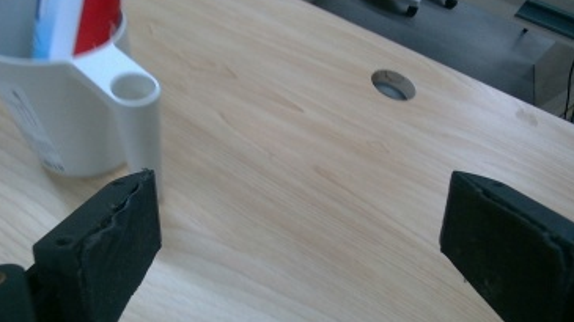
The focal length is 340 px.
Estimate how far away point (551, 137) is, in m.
0.361
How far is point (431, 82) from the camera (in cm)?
38.3
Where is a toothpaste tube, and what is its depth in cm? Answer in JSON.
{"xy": [79, 7], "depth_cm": 17.4}
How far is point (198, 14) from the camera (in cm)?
37.7
